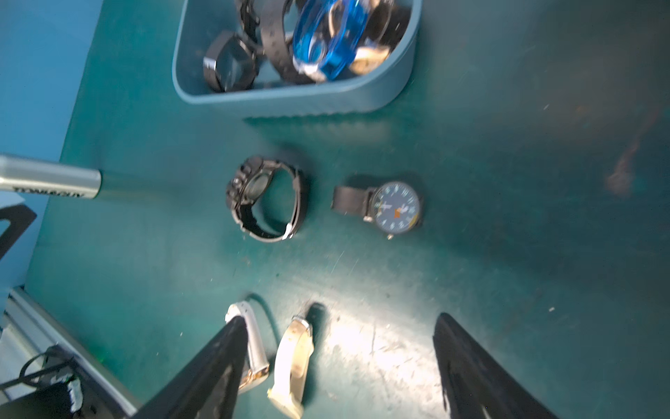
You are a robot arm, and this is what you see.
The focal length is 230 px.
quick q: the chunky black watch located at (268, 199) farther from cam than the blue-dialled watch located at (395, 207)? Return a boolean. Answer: True
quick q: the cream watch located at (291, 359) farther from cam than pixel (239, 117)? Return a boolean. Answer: False
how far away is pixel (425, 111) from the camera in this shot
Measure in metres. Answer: ~0.205 m.
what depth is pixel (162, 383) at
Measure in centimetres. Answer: ~27.8 cm.
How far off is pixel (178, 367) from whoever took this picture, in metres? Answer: ~0.271 m.
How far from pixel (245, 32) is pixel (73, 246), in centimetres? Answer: ~44.0 cm.
